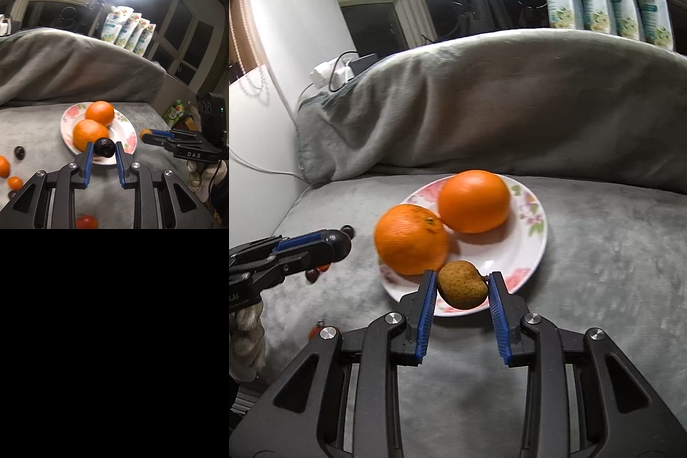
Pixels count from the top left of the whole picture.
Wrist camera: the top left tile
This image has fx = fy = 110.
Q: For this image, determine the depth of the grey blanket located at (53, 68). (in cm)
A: 20.7 cm.
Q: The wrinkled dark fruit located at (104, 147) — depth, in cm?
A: 11.5 cm.
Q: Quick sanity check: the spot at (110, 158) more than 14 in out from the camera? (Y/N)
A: N.
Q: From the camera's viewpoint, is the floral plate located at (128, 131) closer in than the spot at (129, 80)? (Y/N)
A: Y.
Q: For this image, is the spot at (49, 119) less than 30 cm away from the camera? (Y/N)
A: Y.
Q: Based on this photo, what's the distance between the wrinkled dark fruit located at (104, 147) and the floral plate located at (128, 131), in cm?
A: 16.5 cm.
